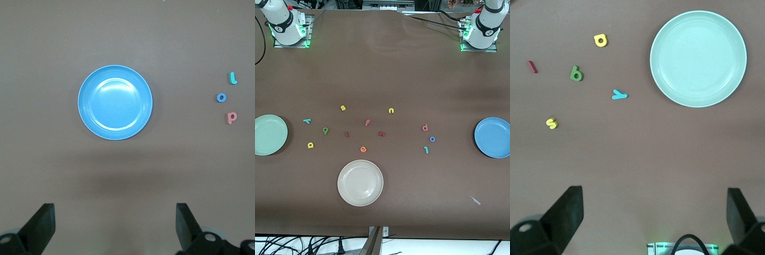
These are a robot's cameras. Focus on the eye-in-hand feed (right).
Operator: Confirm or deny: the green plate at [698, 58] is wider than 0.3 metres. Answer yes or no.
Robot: no
